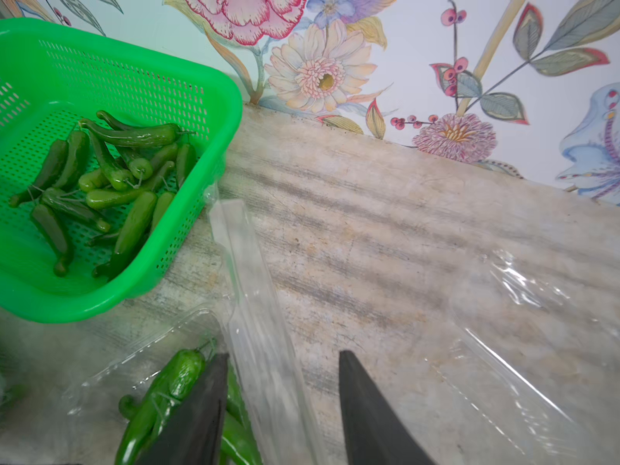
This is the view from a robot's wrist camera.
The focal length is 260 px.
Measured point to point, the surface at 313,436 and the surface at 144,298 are 20.4 cm apart.
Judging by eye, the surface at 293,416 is 23.6 cm from the camera.
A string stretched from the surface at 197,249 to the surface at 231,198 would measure 7.4 cm.
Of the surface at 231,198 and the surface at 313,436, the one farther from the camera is the surface at 231,198.
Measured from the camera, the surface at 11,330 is 23.0 cm away.
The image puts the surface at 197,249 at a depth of 28.8 cm.
